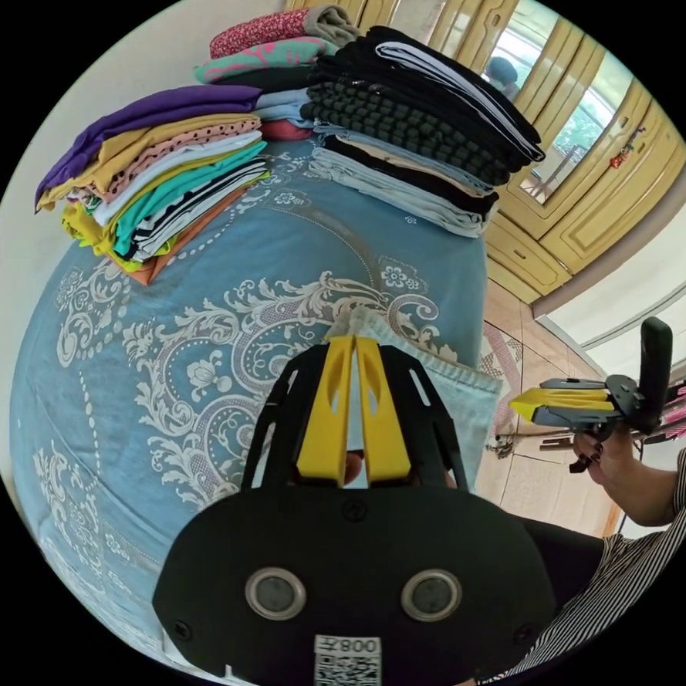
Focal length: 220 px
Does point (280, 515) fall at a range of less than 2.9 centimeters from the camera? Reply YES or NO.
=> NO
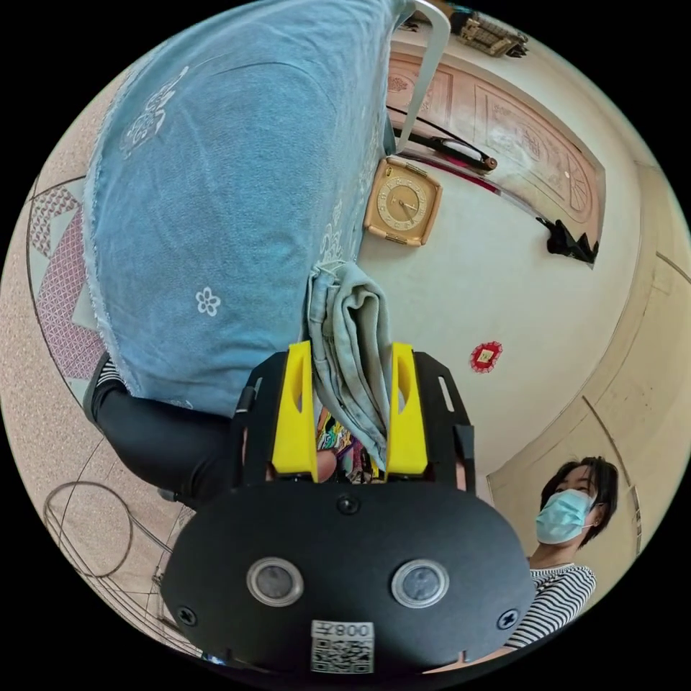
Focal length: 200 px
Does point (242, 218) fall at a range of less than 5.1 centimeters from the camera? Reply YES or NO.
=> NO
